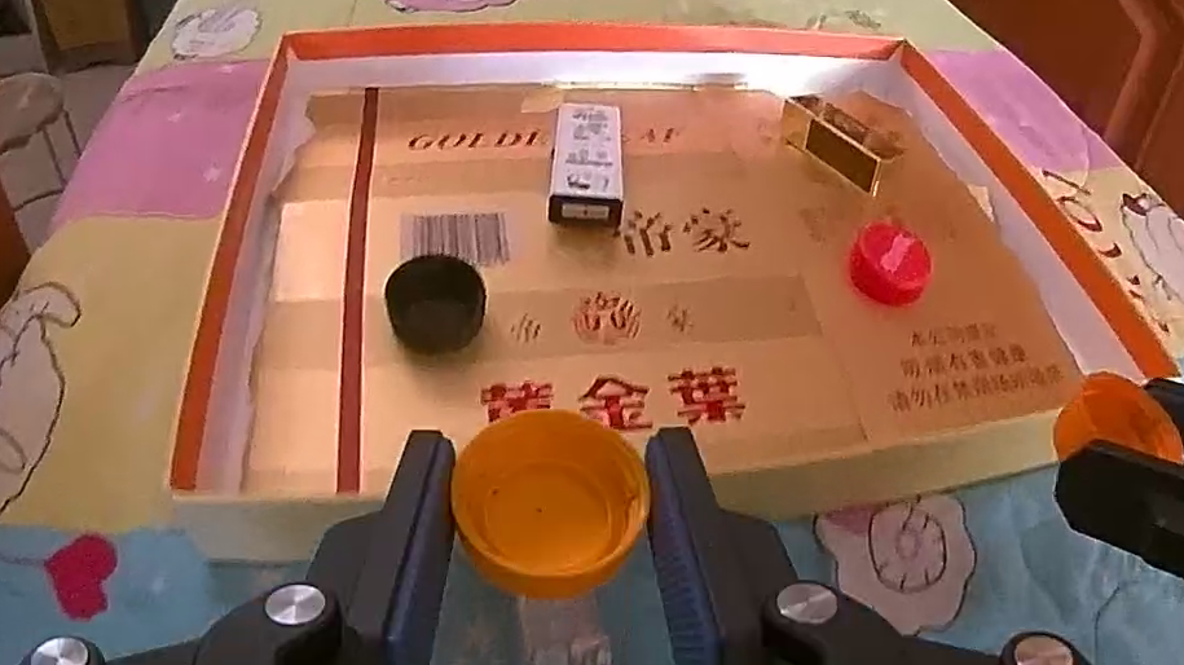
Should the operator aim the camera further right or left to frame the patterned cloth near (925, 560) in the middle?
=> right
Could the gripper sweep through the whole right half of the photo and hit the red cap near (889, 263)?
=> yes
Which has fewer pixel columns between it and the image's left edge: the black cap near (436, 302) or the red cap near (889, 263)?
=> the black cap
